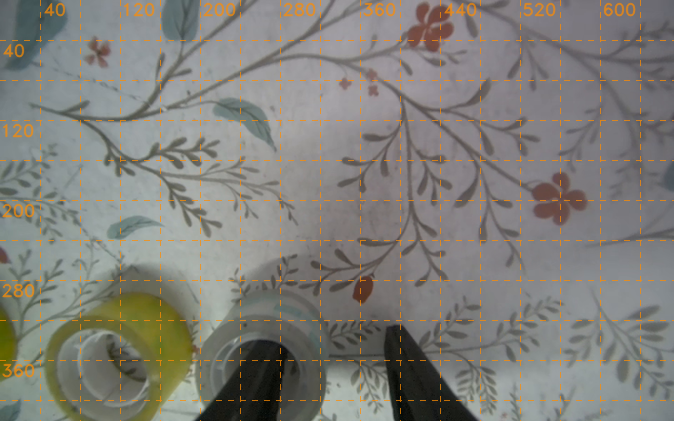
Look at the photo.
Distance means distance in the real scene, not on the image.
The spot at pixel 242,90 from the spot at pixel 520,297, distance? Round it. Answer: 5 inches
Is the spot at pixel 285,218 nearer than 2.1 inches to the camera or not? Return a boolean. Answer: false
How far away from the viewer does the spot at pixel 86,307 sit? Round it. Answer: 4 inches
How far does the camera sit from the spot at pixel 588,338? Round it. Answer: 4 inches
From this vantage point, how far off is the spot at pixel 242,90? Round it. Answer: 4 inches
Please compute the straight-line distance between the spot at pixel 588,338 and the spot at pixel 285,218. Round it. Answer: 5 inches
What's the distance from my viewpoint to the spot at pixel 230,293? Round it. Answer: 4 inches
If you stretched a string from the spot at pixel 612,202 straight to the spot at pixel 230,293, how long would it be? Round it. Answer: 6 inches
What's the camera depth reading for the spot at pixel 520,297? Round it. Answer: 4 inches
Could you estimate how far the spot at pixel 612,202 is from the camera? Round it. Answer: 3 inches
